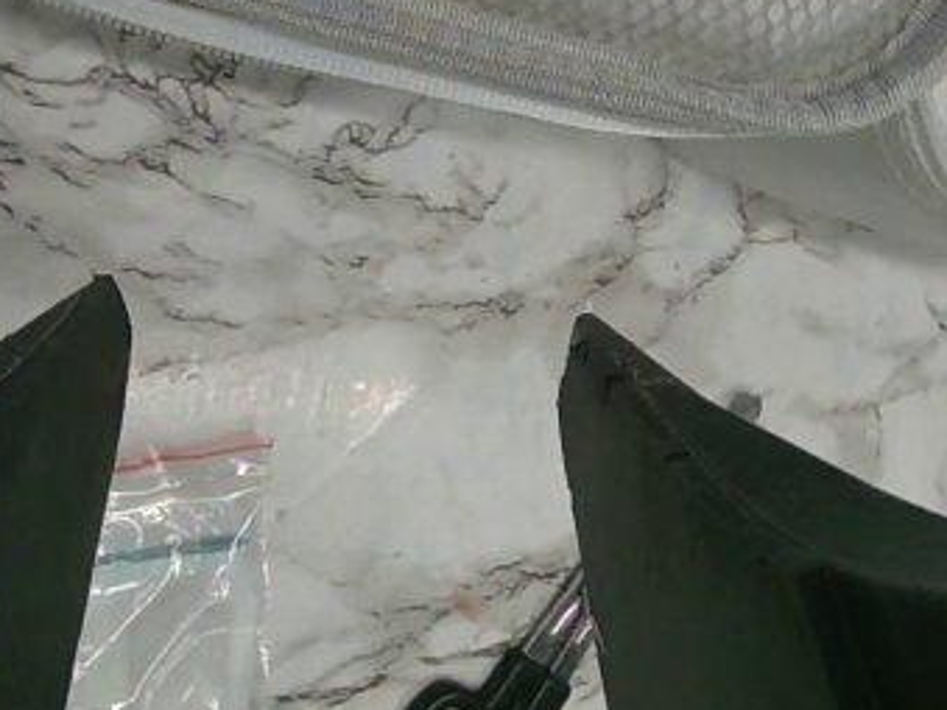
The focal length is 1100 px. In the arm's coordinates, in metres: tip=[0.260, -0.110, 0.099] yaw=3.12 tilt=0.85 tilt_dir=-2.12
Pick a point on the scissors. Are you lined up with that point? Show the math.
Scissors: pixel (515, 705)
Where the gripper would land if lowered straight down: (136, 231)
Offset right in the image ≈ 0.099 m
Offset up in the image ≈ -0.141 m
Image right, in the arm's axes = (cos(yaw), sin(yaw)) = (cos(3.12), sin(3.12)) = (-1.000, 0.022)
Image up, in the arm's axes = (-sin(yaw), cos(yaw)) = (-0.022, -1.000)
Move = offset right · image right + offset up · image up = 0.099 · (-1.000, 0.022) + (-0.141) · (-0.022, -1.000) = (-0.096, 0.143) m
New position = tip + move = (0.260, -0.110) + (-0.096, 0.143) = (0.164, 0.033) m
Length of the move = √((-0.096)² + 0.143²) = 0.172 m
Lined up (within 0.02 m)? 0.172 ≥ 0.02, so no
